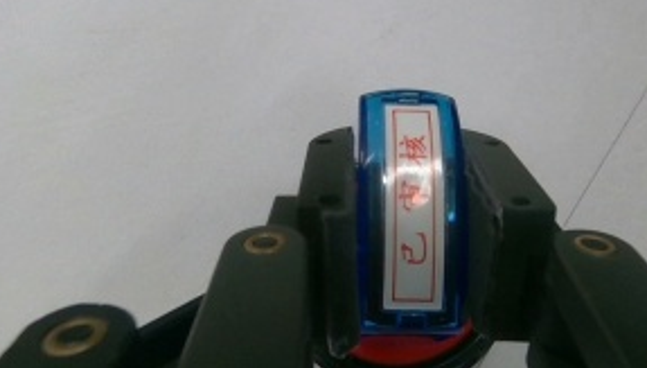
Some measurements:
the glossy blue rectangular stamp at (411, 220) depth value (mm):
98
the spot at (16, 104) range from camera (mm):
168
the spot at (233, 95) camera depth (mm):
167
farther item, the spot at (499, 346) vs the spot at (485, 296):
spot at (499, 346)
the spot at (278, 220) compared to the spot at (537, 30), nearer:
spot at (278, 220)
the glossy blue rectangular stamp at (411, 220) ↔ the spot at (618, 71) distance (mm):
123
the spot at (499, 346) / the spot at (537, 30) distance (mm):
113
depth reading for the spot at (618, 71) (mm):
169
